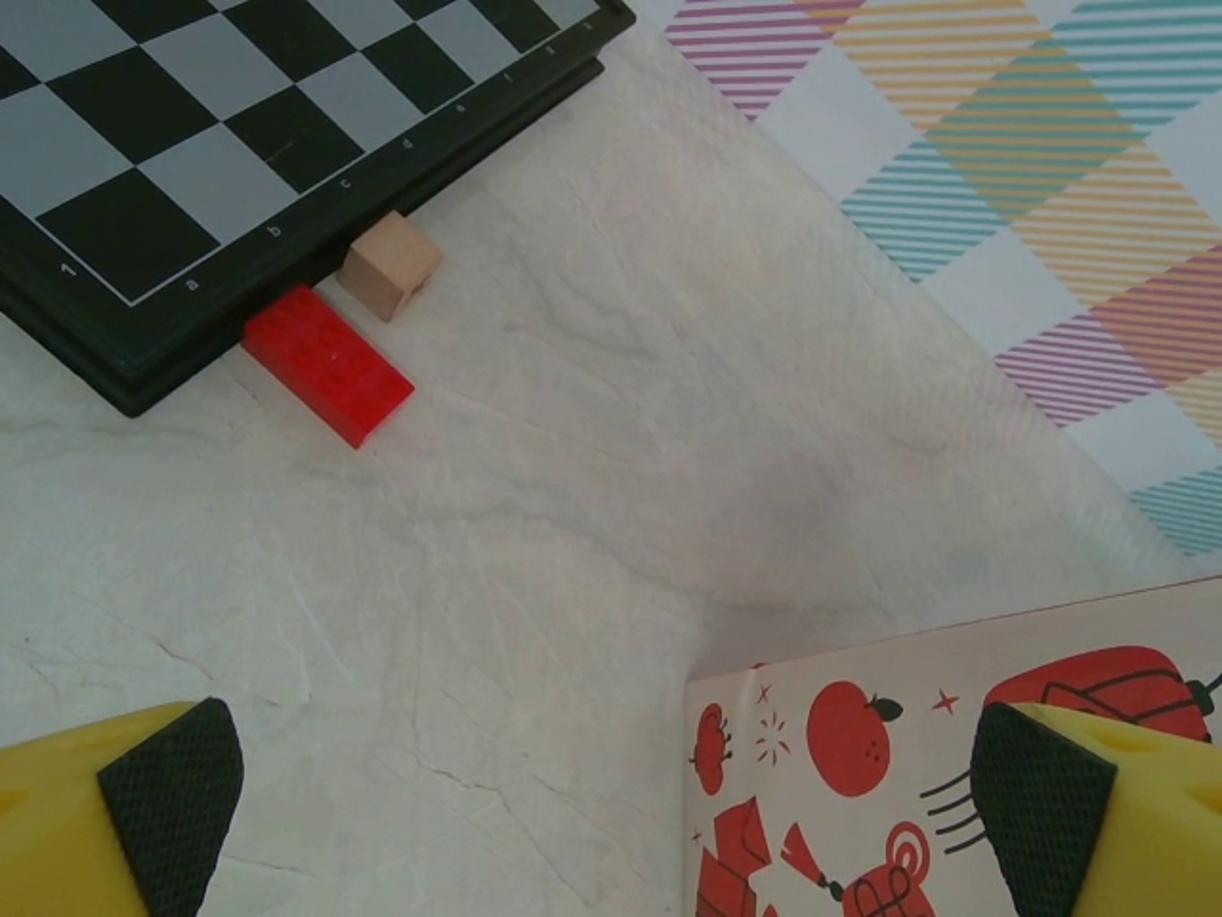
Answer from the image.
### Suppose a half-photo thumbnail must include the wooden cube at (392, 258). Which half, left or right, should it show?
left

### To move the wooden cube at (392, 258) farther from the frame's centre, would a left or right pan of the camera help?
right

